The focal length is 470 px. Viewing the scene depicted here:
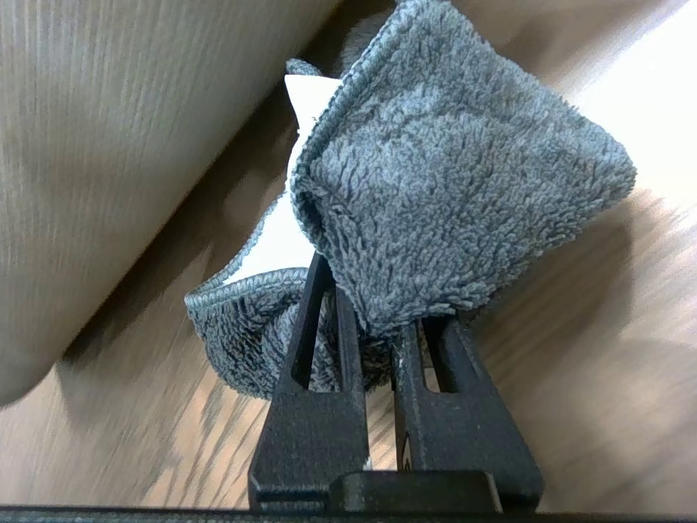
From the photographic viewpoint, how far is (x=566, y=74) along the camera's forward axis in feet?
0.530

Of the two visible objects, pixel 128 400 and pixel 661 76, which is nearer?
pixel 661 76

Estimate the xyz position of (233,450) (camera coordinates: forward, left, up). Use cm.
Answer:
(25.4, 6.4, -10.4)

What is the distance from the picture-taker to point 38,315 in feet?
0.852

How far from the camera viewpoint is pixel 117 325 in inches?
13.82

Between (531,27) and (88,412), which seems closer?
(531,27)

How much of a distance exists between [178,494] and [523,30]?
1.011 ft

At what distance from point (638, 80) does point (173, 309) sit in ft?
0.891

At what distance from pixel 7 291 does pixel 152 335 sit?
99 millimetres

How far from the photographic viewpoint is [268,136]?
0.810ft

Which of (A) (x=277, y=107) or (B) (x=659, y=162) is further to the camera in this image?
(A) (x=277, y=107)

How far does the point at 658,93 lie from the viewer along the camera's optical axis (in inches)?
5.68

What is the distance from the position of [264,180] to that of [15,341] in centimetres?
18.1

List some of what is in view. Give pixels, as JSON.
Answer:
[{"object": "fluffy cloth", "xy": [461, 182]}]

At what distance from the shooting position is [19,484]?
0.466m

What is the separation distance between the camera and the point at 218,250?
0.895 feet

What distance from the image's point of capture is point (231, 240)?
265mm

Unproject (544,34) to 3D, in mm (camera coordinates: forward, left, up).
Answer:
(167, -70, 81)
